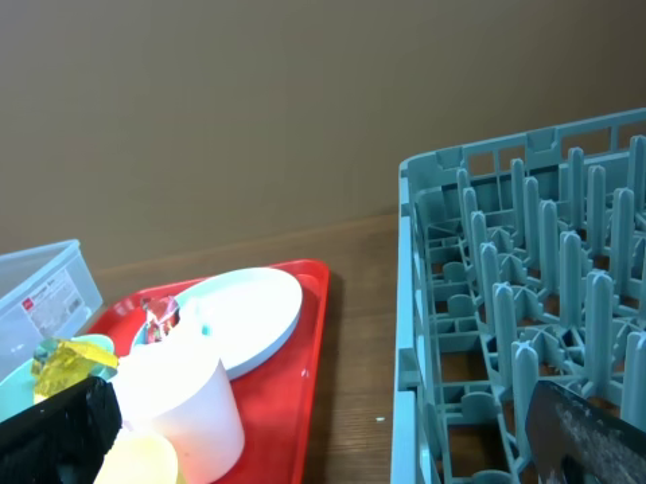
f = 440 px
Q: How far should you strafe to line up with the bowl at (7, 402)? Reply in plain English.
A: Approximately 11.3 in to the left.
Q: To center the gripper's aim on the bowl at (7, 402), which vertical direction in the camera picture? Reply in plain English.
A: I'd say down.
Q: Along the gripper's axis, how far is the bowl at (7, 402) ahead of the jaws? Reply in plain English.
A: Around 8.8 in to go.
